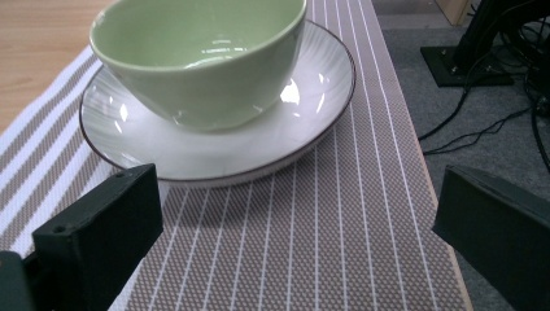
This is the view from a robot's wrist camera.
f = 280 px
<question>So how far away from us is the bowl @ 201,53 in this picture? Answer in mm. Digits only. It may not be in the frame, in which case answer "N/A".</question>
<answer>220</answer>
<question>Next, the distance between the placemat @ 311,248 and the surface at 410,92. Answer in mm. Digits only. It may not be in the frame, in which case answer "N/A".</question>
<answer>1223</answer>
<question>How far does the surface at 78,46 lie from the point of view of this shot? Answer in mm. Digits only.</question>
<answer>300</answer>
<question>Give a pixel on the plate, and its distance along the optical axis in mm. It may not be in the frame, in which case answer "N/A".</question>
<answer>305,117, 191mm</answer>
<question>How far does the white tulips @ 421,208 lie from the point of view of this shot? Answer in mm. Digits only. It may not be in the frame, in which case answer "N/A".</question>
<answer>N/A</answer>
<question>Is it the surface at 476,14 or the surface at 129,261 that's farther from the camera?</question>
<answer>surface at 476,14</answer>
